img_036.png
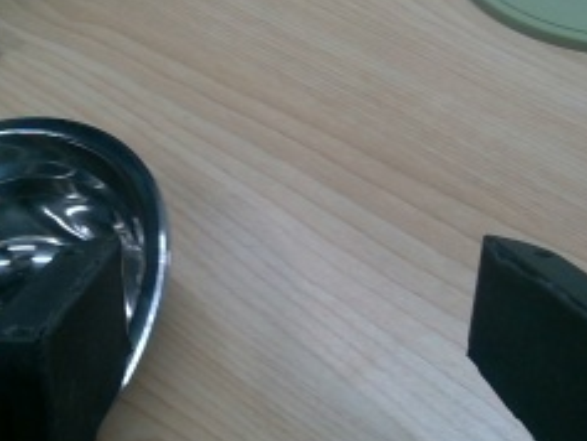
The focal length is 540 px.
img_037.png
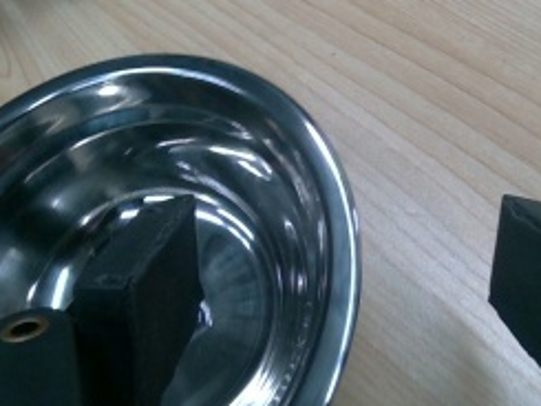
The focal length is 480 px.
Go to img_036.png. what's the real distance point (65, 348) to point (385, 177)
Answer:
About 153 mm.
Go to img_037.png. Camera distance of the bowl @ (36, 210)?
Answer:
About 165 mm.
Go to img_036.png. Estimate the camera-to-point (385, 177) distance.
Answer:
About 205 mm.
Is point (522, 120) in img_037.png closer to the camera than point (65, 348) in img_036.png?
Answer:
No.
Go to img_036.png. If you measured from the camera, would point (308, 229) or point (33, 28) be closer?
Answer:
Point (308, 229).
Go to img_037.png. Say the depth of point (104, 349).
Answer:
About 71 mm.
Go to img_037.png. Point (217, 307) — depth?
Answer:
About 153 mm.
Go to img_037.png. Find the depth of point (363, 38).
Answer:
About 191 mm.
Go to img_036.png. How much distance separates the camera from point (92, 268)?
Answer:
About 83 mm.
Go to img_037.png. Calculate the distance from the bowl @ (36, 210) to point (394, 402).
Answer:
About 128 mm.
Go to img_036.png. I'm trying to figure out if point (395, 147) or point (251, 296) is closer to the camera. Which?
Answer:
Point (251, 296).
